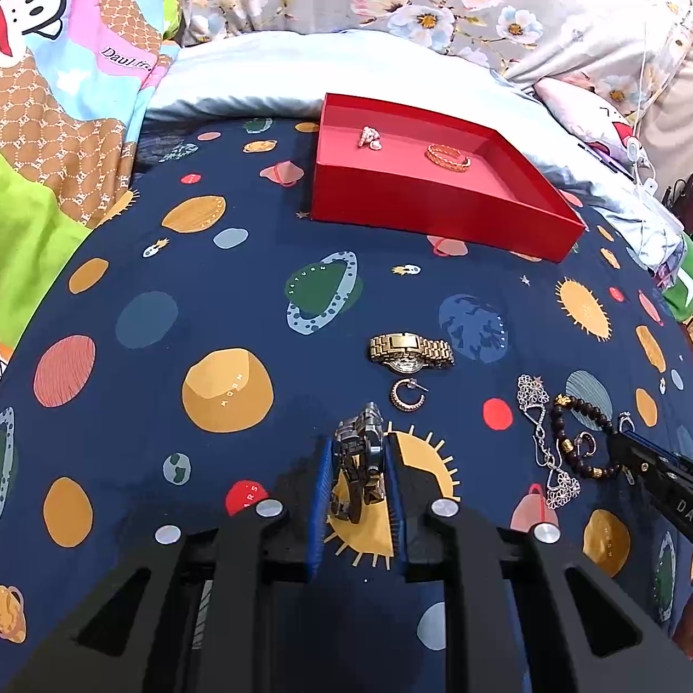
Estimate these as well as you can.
Prompt: Exceeds 5 cm in width: the thing at (x=411, y=351)?
Response: no

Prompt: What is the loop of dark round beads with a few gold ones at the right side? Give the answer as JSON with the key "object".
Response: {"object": "beaded bracelet"}

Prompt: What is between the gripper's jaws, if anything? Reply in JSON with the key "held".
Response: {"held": "a silver metal watch or bracelet"}

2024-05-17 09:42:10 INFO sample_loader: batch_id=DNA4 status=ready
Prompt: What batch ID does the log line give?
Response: The batch ID in the log line is DNA4.

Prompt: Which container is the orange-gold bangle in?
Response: The orange-gold bangle is in the open red box.

